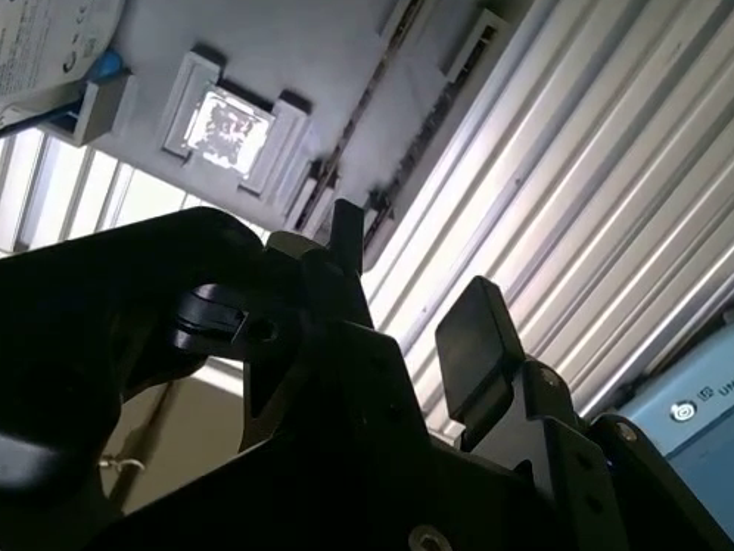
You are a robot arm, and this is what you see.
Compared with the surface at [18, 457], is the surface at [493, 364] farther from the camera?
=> yes
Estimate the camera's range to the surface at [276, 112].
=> 296 mm
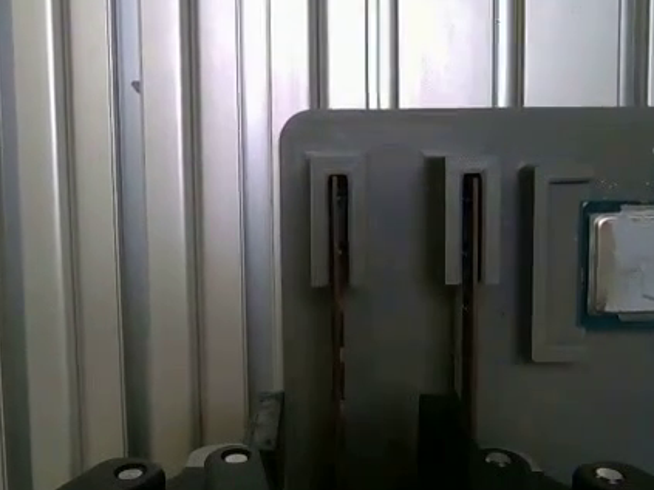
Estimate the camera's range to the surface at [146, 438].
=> 198 mm
